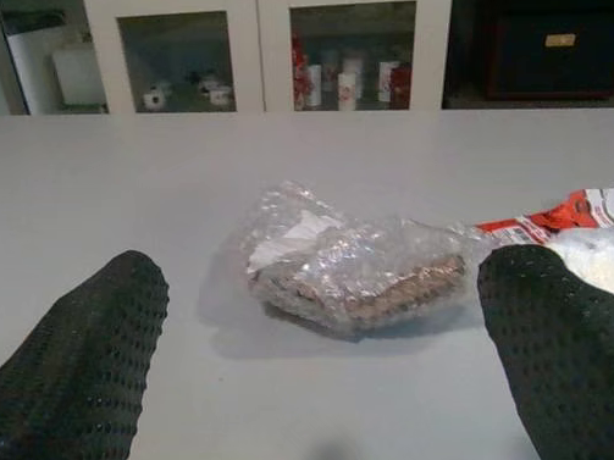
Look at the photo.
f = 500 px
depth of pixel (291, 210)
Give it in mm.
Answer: Pixel (291, 210) sits about 283 mm away.
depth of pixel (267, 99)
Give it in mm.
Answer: Pixel (267, 99) sits about 994 mm away.
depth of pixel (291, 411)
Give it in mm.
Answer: Pixel (291, 411) sits about 206 mm away.
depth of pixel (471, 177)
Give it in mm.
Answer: Pixel (471, 177) sits about 424 mm away.
